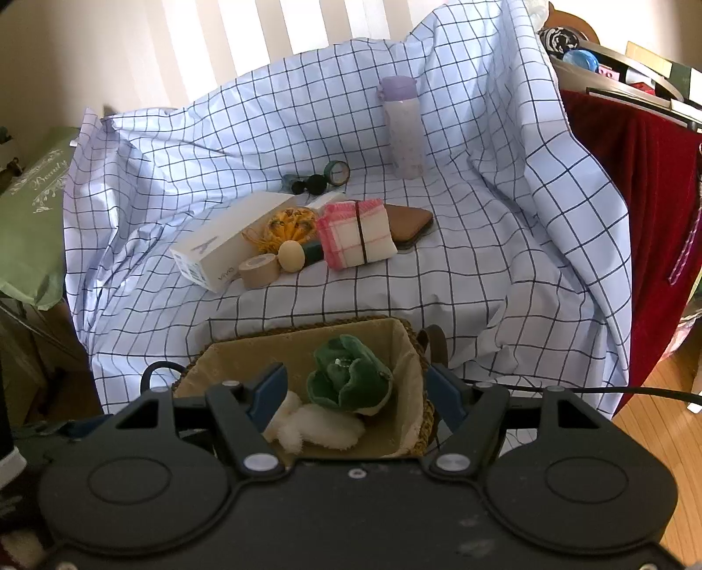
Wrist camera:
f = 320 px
How far does the surface at (467, 361) lie from the point of view of this shot?
[A] 30.8 centimetres
[B] 130.6 centimetres
[C] 63.4 centimetres
A
depth of the surface at (506, 162)
[A] 44.1 centimetres
[B] 86.7 centimetres
A
At what distance from the camera does the surface at (485, 121) appear?
[A] 5.2 centimetres
[B] 23.8 centimetres
[C] 11.1 centimetres
[D] 50.8 centimetres
D
How far is the surface at (436, 316) from the surface at (506, 162)?
[A] 59.3 centimetres
[B] 29.3 centimetres
[C] 14.5 centimetres
B
If you stretched a string from the surface at (359, 450) straight to the surface at (504, 64), how long would it be?
[A] 162.8 centimetres
[B] 97.2 centimetres
[C] 34.6 centimetres
[D] 58.0 centimetres
D
Estimate the real-world distance between the surface at (467, 361) and the surface at (574, 341).
[A] 19.8 centimetres
[B] 13.3 centimetres
B
Range to the surface at (436, 316)?
[A] 15.3 centimetres
[B] 31.8 centimetres
[C] 7.4 centimetres
B
